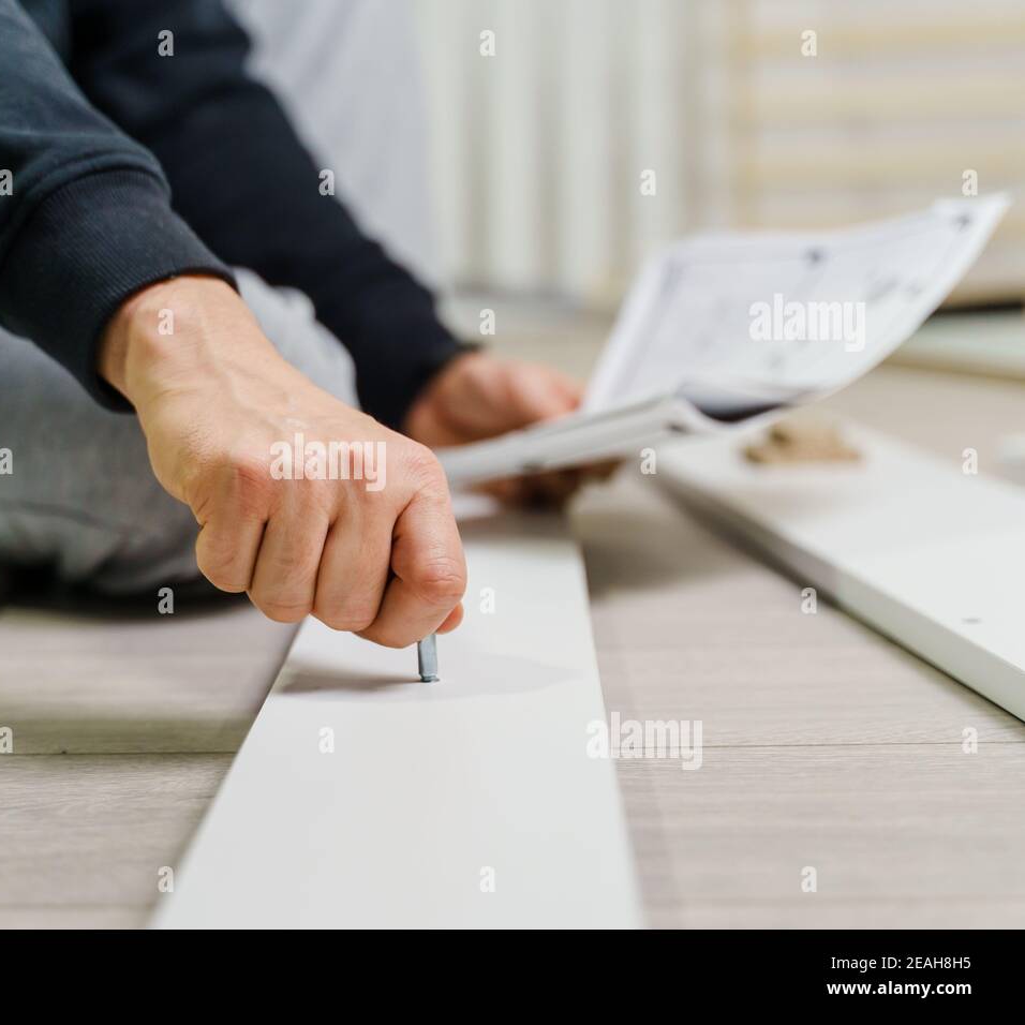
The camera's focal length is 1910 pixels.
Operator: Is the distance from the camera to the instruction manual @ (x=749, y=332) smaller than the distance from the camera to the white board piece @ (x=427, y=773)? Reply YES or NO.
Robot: NO.
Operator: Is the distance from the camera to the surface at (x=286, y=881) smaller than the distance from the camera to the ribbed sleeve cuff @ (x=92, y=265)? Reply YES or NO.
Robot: YES.
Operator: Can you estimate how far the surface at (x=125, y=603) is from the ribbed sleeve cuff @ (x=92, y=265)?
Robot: Approx. 221 millimetres.
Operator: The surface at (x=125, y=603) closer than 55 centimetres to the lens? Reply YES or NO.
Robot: NO.
